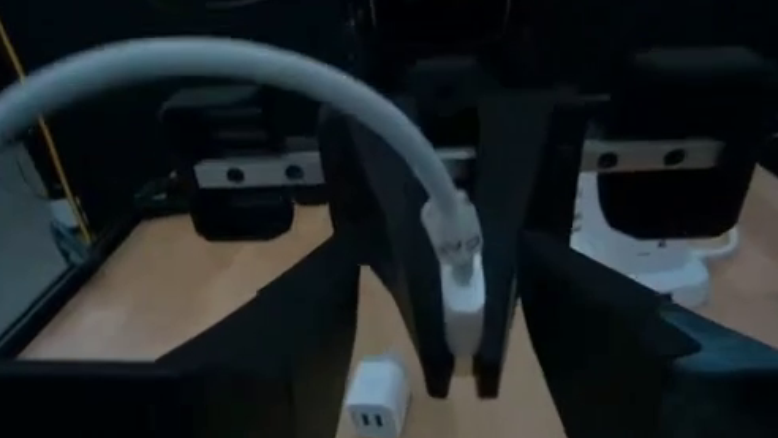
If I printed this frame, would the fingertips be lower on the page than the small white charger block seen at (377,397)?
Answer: no
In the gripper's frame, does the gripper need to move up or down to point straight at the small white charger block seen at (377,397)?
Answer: down
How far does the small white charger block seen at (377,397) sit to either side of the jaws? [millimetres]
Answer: 16 left
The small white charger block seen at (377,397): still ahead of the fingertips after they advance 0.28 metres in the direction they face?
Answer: no
